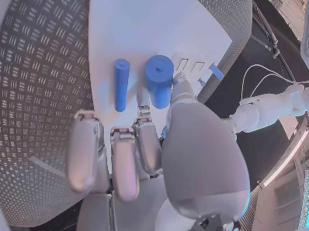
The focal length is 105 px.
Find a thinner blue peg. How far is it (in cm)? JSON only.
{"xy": [121, 84], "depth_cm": 9.1}
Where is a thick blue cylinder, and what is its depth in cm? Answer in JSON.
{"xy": [159, 80], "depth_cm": 11.1}
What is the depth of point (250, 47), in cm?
51.3
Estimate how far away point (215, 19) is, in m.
0.14
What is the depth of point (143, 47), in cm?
9.9
